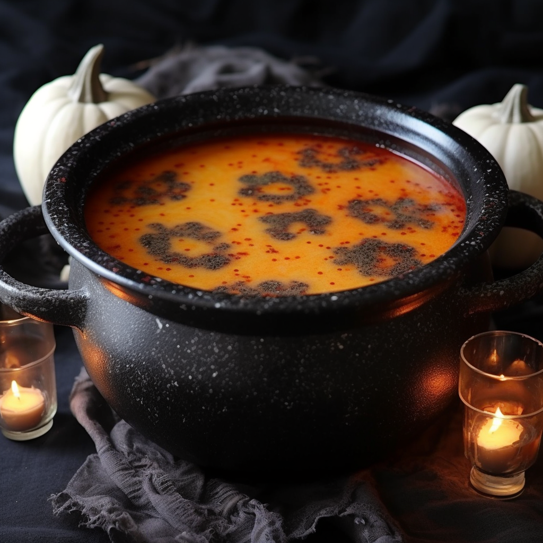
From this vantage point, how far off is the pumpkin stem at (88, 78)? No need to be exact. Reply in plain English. Somewhere near 34 inches.
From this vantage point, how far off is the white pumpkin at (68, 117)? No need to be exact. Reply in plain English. Somewhere near 34 inches.
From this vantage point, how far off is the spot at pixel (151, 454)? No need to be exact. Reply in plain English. Somewhere near 28 inches.
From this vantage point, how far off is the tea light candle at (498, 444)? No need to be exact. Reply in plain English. Somewhere near 27 inches.
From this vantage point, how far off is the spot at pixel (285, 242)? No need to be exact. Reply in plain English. Somewhere near 27 inches.
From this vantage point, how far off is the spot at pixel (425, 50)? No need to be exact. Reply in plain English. Somewhere near 42 inches.
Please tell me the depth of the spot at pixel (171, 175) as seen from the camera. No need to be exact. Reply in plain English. Roughly 30 inches from the viewpoint.
